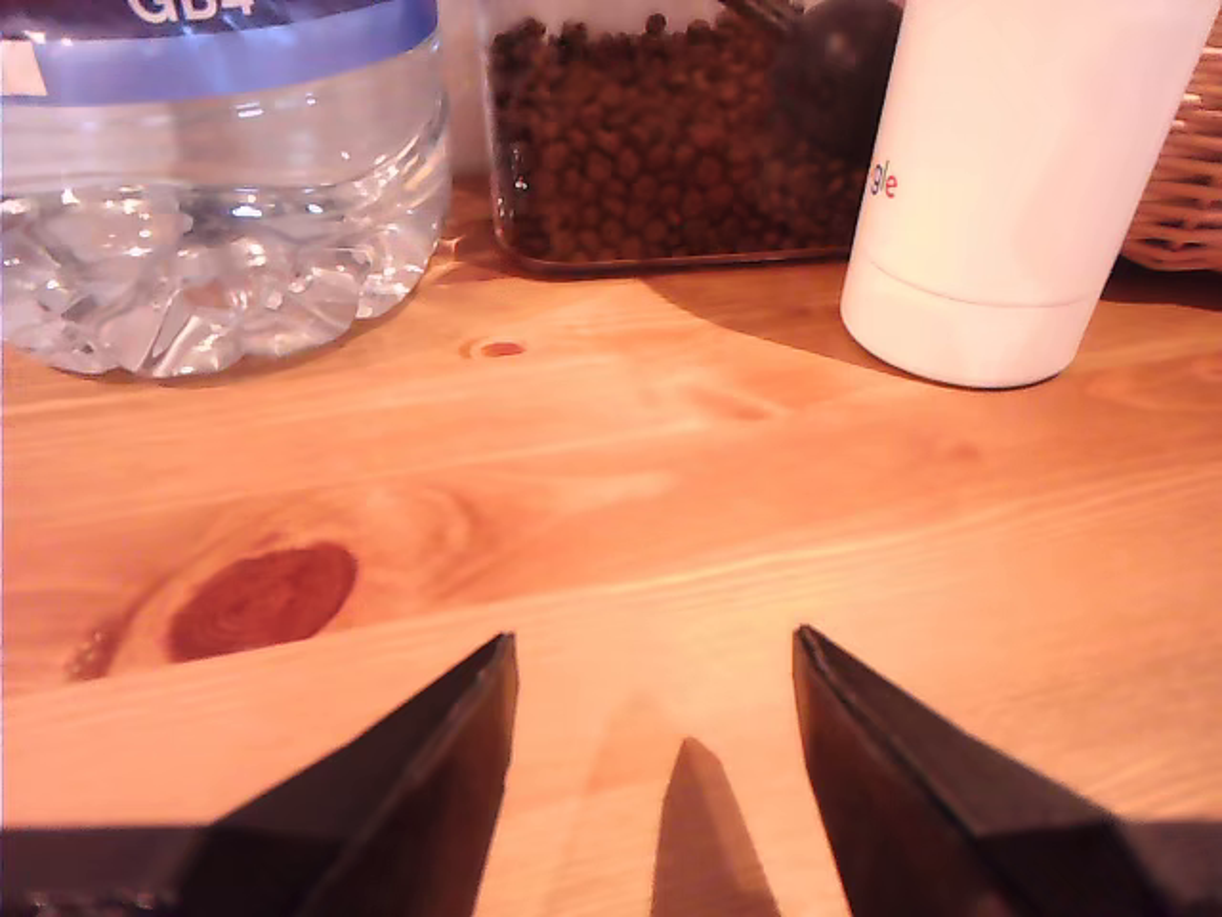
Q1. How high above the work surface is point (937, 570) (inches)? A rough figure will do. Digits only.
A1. 0

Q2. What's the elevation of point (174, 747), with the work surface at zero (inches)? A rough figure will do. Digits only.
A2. 0

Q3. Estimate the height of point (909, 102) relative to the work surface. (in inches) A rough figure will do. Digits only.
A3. 3

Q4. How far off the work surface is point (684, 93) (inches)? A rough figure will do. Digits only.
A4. 2

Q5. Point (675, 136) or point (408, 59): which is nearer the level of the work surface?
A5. point (675, 136)

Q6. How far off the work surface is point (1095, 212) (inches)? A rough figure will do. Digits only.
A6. 2

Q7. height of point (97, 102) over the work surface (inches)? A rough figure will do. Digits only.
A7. 3

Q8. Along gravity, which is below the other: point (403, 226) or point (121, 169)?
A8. point (403, 226)

